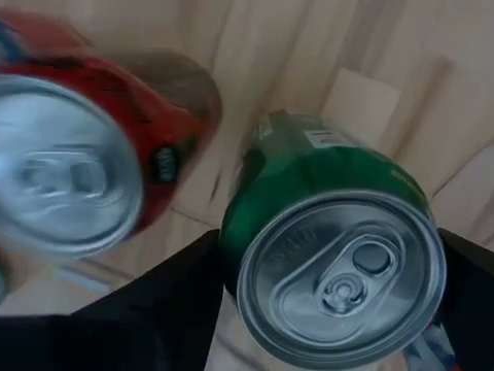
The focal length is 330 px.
Can you see if the red can @ (68,154) is left of the fingertips? Yes or no?
Answer: yes
Euclidean distance, fingertips → the green soda can @ (330,258)? Use inches.
Answer: 1.0
what is distance of the red can @ (68,154) to the camera
Use inches.
Answer: 3.7
Report the red can @ (68,154)'s offset above or below the gripper's aim line in the gripper's frame. Use inches.
Answer: up by 1.3
